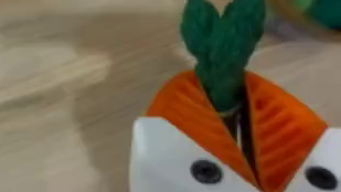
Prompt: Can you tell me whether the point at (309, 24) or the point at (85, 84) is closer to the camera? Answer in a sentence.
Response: That would be the point at (309, 24).

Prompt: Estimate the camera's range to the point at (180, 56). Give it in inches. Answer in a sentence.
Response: I'd say 16.1 inches.

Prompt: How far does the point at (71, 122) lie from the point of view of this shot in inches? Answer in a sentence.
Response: It's roughly 15.1 inches from the lens.

